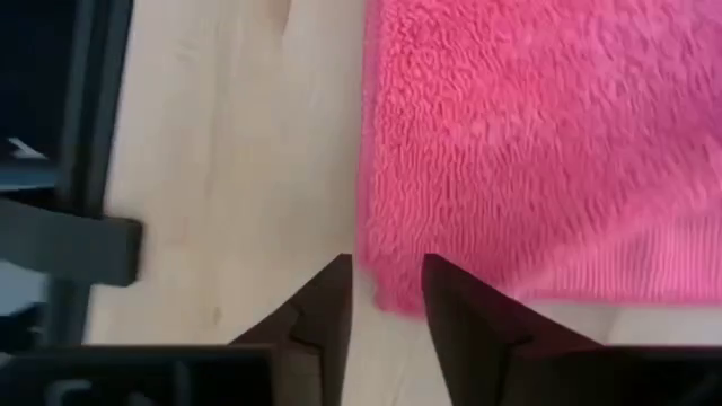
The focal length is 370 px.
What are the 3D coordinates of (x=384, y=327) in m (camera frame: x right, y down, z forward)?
(0.009, 0.045, 0.135)

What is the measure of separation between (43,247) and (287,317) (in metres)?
0.123

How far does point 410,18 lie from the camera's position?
11.8 centimetres

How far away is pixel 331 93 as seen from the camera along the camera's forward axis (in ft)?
0.413

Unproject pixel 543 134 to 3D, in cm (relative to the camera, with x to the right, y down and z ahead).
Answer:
(5.9, -2.2, 11.8)

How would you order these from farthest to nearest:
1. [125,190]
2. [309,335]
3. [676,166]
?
[125,190], [676,166], [309,335]

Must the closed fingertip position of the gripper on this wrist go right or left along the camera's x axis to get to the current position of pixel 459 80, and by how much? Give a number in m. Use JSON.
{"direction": "right", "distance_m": 0.022}

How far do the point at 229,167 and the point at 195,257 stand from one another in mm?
37

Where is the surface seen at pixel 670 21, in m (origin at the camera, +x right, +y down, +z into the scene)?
(0.095, -0.056, 0.112)

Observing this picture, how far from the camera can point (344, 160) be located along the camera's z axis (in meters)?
0.128

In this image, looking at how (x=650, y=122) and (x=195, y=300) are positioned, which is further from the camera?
(x=195, y=300)

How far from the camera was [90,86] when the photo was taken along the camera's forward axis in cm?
13.3

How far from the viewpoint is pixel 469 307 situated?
0.075m

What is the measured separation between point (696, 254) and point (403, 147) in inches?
4.00

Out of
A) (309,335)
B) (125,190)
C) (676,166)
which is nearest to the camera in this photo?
(309,335)

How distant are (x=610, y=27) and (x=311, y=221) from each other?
11.5 cm

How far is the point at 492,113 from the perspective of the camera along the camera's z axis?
0.119 meters

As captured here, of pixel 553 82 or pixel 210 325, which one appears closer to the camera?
pixel 553 82

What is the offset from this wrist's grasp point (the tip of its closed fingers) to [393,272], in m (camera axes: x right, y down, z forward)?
(0.001, 0.005, 0.017)

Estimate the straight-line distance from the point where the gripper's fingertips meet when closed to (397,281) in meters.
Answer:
0.021

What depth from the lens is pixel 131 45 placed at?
13.0 cm

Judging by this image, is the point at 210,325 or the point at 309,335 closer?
the point at 309,335

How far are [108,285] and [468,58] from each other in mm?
155

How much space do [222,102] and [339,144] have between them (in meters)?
0.044

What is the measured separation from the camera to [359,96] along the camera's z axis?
125mm

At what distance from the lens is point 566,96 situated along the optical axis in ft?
0.382

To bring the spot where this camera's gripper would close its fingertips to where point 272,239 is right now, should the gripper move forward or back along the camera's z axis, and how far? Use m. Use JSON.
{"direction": "forward", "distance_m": 0.025}
